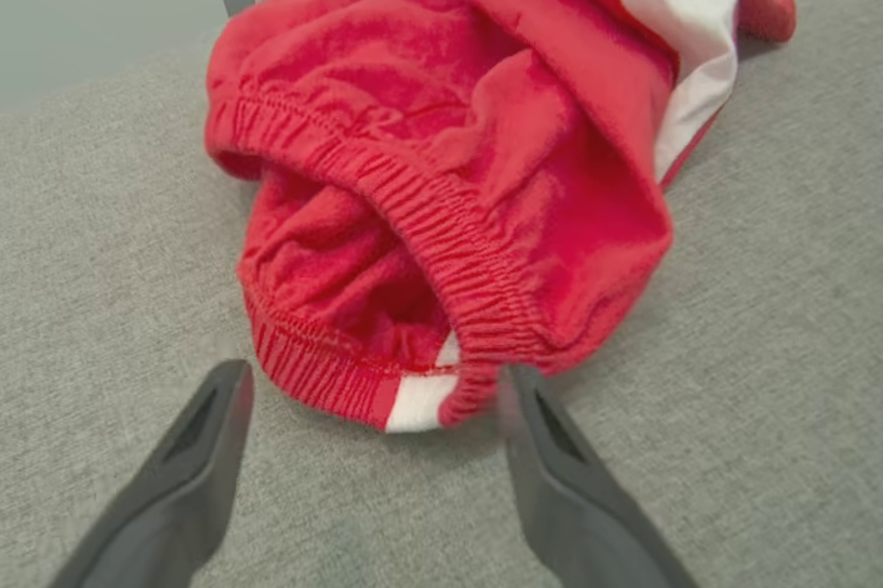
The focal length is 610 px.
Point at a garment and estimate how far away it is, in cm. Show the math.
Position in the image: (470, 90)
Endpoints: (251, 216), (725, 101)
Apparent span = √((725 - 251)² + (216 - 101)²) = 488 px
Real span ≈ 14.0 cm
Depth = focal length × real span / apparent span = 610 × 14.0 / 488 = 17.5 cm
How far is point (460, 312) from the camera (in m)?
0.135
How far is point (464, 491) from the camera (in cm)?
13.9
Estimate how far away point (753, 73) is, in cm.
21.4
